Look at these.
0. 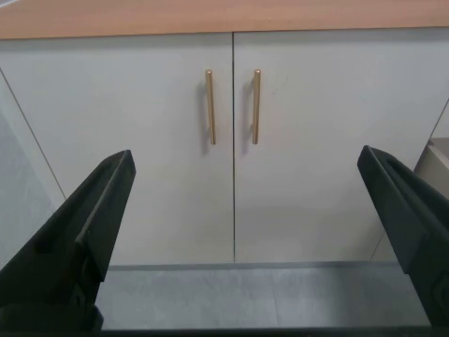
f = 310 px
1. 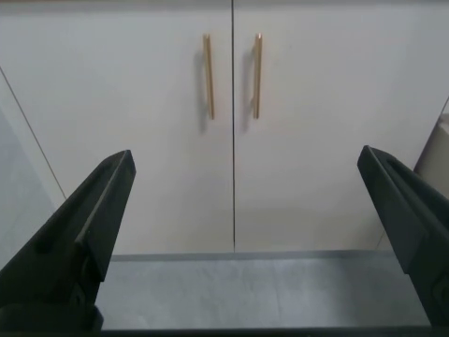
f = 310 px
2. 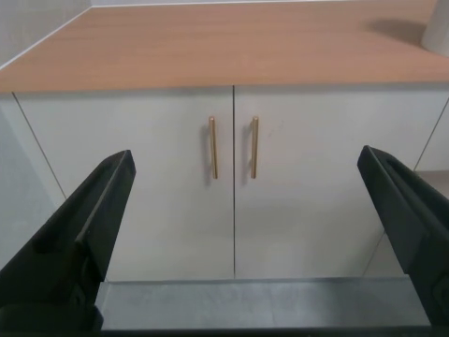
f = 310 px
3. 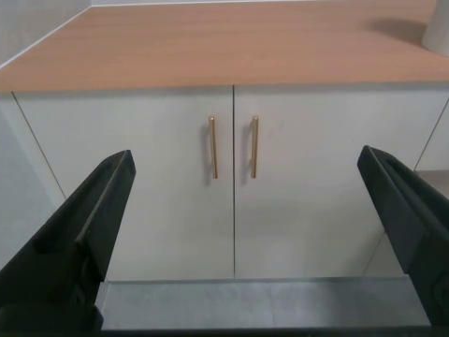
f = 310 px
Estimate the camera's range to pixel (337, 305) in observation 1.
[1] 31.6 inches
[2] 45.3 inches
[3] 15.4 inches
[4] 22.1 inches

[1]

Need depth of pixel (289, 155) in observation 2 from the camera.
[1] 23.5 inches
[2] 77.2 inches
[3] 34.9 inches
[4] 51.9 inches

[1]

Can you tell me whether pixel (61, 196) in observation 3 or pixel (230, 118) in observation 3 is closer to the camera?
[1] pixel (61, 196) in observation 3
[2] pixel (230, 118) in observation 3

[2]

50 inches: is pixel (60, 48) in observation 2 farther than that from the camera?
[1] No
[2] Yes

[1]

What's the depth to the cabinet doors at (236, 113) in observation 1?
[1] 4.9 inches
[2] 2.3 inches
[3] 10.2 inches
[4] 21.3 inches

[4]

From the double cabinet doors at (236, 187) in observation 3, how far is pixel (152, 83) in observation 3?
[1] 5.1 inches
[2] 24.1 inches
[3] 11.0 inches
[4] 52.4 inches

[3]

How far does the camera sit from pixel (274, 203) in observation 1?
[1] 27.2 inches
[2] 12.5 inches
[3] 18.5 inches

[1]

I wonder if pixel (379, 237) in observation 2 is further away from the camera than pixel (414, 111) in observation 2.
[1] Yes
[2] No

[1]

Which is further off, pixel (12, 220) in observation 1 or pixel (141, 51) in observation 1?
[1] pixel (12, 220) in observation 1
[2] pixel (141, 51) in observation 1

[1]

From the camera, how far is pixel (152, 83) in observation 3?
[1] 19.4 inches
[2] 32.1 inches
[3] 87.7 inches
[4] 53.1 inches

[1]

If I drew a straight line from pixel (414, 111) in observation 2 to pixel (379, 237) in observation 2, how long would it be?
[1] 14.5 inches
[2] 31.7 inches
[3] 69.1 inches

[1]

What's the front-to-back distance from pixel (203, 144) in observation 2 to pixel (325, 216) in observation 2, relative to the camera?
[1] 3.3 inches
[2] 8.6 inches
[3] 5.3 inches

[3]

